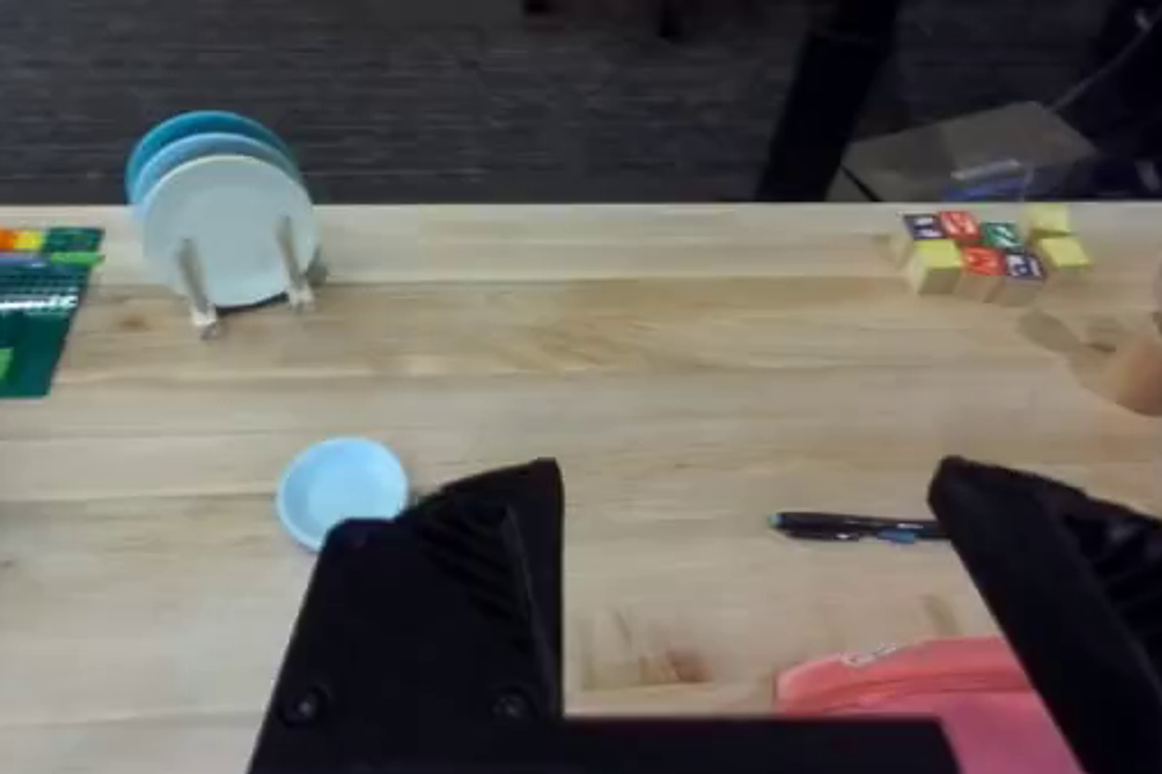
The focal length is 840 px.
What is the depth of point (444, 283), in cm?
64.7
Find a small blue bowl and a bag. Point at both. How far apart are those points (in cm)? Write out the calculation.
Small blue bowl: at (341, 488), depth ≈ 53.2 cm
Bag: at (933, 687), depth ≈ 42.7 cm
Difference in the image plane ≈ 34.3 cm
Depth difference = 53.2 - 42.7 = 10.5 cm
Distance = √(difference in the image plane² + depth difference²) = √(34.3² + 10.5²) = 35.9 cm
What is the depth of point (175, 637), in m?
0.481
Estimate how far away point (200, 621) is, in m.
0.487
